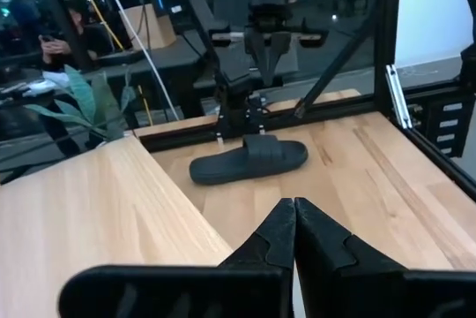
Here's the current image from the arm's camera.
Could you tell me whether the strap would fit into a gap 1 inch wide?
no
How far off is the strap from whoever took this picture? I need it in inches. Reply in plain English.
Roughly 21.9 inches from the viewpoint.
